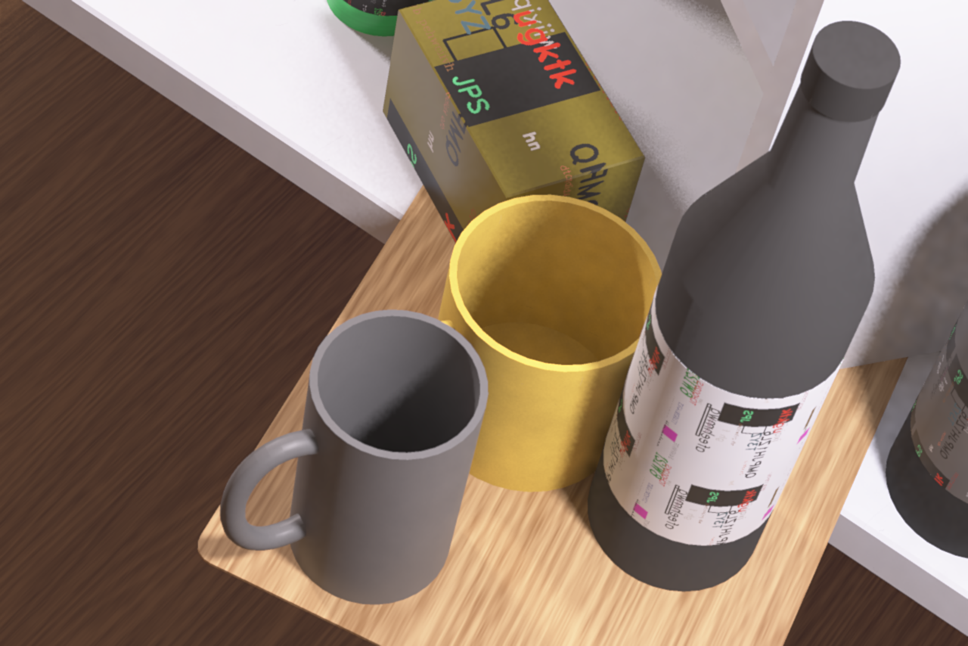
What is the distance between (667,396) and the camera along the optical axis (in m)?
0.911

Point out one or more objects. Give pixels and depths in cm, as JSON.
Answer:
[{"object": "bottle", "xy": [746, 333], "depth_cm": 85.7}]

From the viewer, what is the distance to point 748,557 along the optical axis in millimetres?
1013

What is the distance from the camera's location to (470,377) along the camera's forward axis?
0.929 meters

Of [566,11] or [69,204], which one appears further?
[69,204]

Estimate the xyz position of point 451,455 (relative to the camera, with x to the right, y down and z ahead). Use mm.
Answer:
(-13, 50, 903)

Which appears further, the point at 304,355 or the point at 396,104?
the point at 304,355

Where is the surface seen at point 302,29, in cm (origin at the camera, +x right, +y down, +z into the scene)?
(-8.9, -14.4, 116.3)

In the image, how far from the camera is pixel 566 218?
1.009 metres

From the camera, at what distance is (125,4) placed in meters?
1.157

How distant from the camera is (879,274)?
3.369 feet

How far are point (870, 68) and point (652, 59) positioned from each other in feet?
1.250

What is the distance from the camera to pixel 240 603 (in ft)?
5.985

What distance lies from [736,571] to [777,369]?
168 millimetres

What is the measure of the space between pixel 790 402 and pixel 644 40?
0.322m

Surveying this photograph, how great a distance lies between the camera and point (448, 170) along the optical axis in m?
1.078

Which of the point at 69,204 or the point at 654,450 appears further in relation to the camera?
the point at 69,204

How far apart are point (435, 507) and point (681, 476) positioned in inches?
3.85
